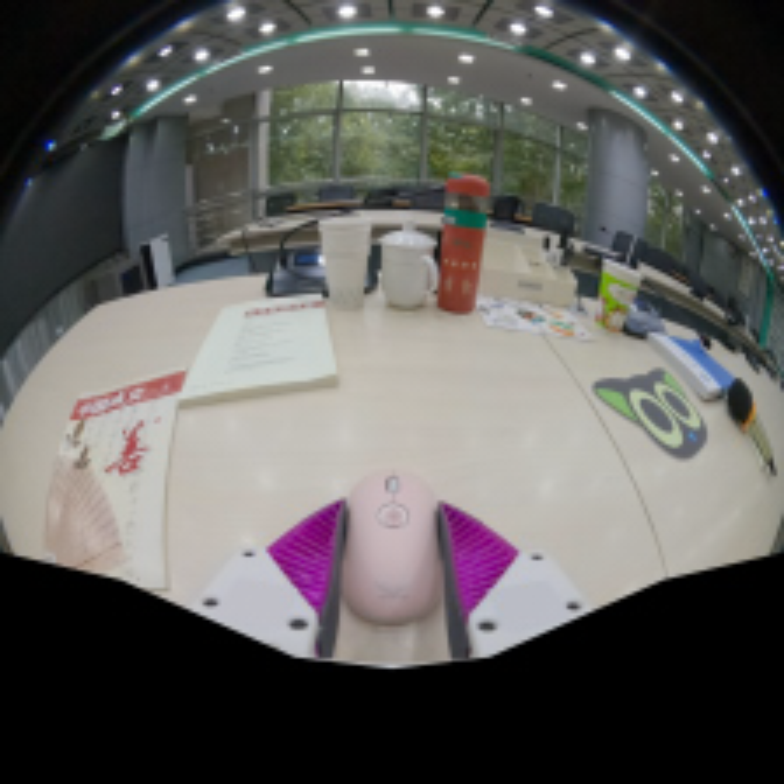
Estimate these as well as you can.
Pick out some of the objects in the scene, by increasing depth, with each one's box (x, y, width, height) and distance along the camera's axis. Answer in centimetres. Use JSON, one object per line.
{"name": "white paper document", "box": [182, 294, 154, 112], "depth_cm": 35.4}
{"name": "red bottle", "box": [438, 175, 52, 140], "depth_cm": 36.2}
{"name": "white paper cup", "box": [318, 217, 53, 91], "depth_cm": 39.5}
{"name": "green snack container", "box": [595, 259, 45, 73], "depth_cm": 40.1}
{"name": "white lidded mug", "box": [378, 220, 60, 88], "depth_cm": 40.7}
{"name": "sticker sheet", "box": [476, 298, 116, 42], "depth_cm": 48.1}
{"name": "beige box", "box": [480, 234, 98, 74], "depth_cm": 54.7}

